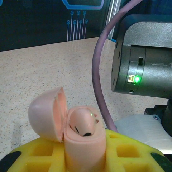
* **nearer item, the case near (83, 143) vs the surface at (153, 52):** case near (83, 143)
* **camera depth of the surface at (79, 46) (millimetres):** 630
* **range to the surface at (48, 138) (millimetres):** 62
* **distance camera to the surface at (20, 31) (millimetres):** 512
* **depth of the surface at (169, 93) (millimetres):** 117
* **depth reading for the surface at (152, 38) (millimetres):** 104
